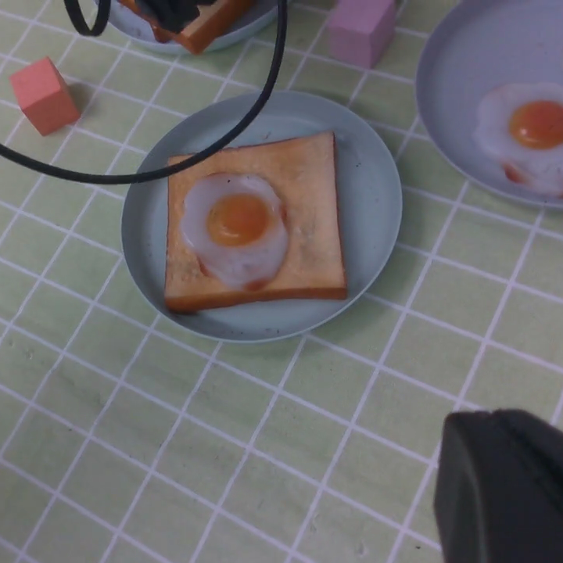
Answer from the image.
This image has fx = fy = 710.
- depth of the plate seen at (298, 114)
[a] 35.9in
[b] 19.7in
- b
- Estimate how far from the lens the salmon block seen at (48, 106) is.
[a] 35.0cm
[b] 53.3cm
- b
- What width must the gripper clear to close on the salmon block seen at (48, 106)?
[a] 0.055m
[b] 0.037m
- b
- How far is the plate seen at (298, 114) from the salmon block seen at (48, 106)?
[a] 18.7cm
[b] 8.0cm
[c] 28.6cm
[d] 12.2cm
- a
